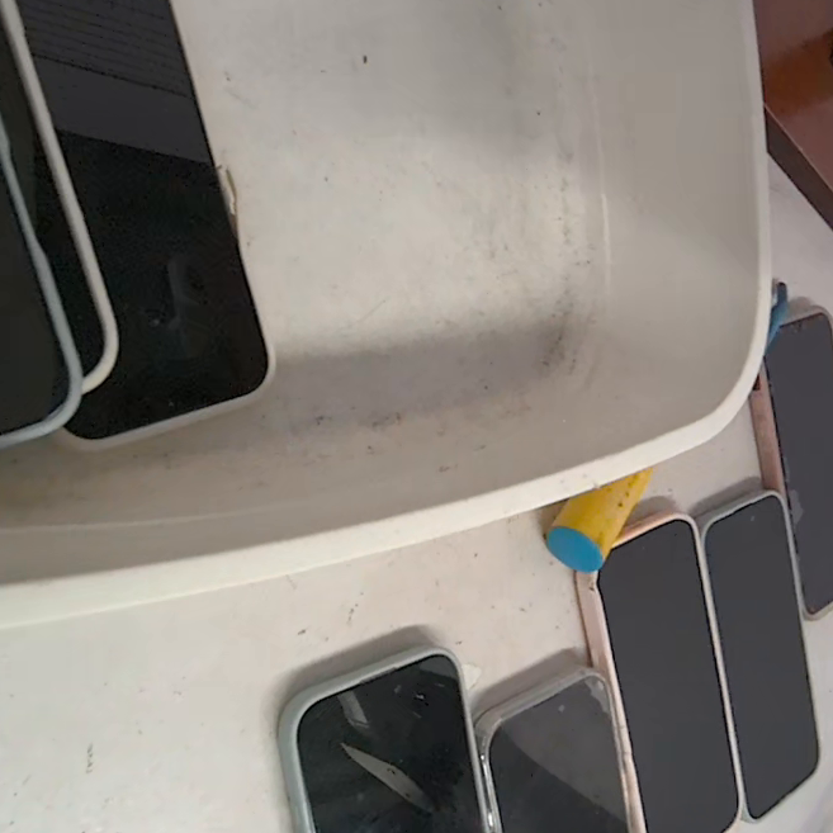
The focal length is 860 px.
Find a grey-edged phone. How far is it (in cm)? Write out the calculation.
Pixel: (749, 558)
Endpoints: (742, 502), (783, 799)
Span in pixels = √((783 − 742)² + (799 − 502)²) = 300 px
True span ≈ 15.0 cm
Depth = focal length × true span ÷ span in pixels = 860 × 15.0 ÷ 300 = 43.0 cm
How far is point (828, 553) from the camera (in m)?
0.48
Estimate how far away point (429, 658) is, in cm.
31.8
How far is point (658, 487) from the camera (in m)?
0.41
